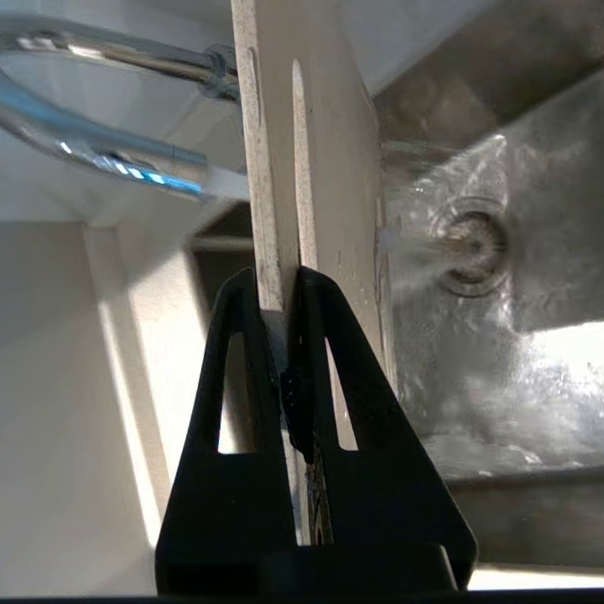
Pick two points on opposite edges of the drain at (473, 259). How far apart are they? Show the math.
Physical size ≈ 11.9 cm
Edges: (467, 198), (477, 296)
Size in the image = √((477 − 467)² + (296 − 198)²) = 99 px
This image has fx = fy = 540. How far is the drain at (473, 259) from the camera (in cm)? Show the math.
Depth = focal length × physical size ÷ size in the image = 540 × 11.9 ÷ 99 = 64.9 cm
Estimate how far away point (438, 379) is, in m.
0.693
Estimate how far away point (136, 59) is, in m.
0.326
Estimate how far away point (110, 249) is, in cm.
83.4
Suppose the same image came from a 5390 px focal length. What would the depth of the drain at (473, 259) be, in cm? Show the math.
Depth = focal length × physical size ÷ size in the image = 5390 × 11.9 ÷ 99 = 647.9 cm
